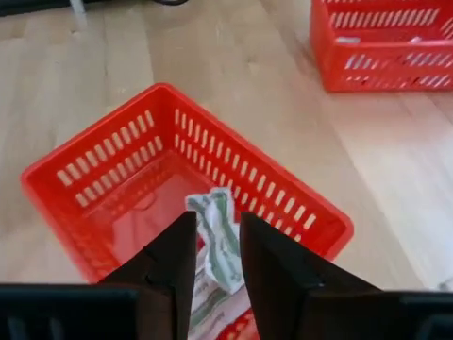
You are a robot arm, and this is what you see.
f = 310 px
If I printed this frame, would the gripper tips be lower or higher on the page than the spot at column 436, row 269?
higher
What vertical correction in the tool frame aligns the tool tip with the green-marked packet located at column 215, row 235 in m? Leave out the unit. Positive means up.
-0.045
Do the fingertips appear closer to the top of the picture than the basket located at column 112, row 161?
no
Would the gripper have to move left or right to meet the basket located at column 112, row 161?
left
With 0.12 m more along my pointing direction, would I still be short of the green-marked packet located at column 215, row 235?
no
